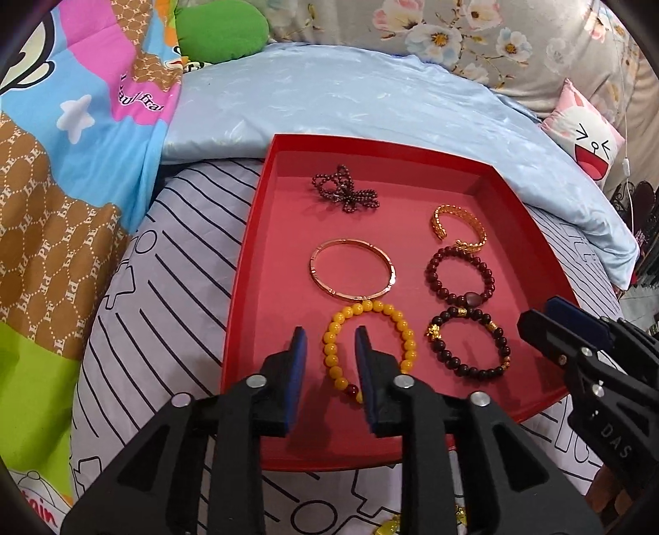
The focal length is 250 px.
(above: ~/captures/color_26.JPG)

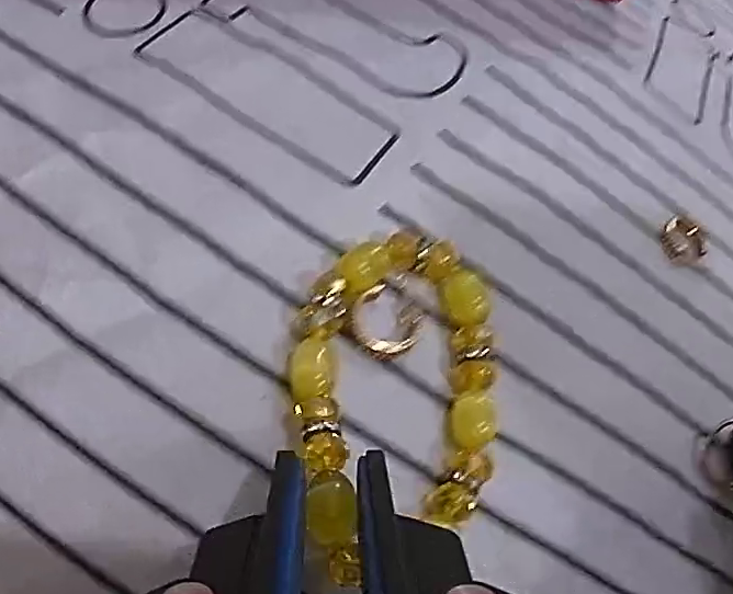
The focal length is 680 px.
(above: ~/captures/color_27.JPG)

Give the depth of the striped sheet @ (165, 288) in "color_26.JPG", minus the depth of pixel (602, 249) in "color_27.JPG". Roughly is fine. -4 cm
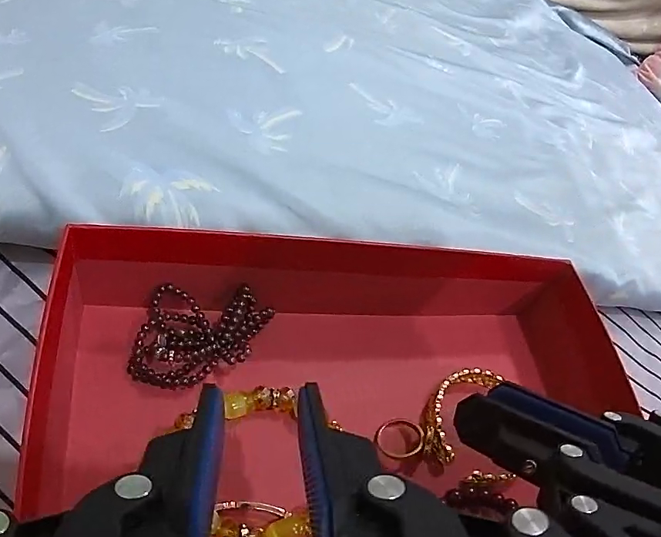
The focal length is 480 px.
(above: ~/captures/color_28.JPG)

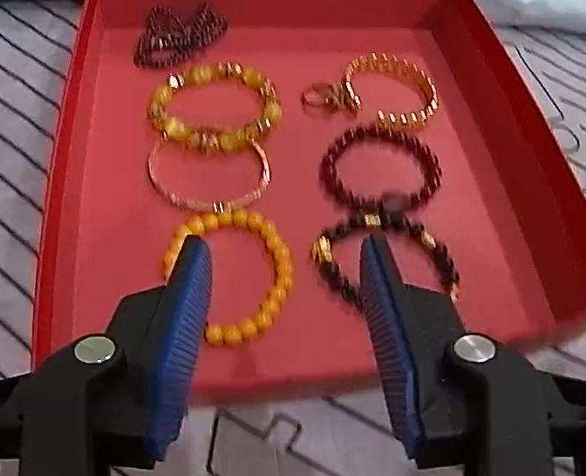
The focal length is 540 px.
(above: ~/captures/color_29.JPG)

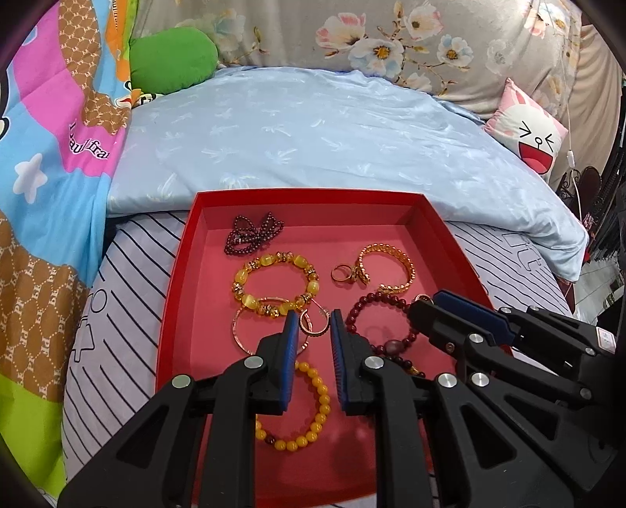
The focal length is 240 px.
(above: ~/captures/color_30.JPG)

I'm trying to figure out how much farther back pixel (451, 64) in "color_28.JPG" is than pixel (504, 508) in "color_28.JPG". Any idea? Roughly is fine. 21 cm
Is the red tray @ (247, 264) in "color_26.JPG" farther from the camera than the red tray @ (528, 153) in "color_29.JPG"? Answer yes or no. no
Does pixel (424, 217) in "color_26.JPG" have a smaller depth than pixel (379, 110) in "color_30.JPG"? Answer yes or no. yes
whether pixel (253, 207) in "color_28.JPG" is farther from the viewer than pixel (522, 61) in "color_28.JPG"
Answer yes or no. no
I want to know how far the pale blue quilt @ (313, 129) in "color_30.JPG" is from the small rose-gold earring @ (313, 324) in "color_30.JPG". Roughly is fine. 30 cm
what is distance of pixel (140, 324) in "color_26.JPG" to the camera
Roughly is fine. 14 cm
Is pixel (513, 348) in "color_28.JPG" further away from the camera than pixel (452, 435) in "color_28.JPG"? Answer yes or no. yes
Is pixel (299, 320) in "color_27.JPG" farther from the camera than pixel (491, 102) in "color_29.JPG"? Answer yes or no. no
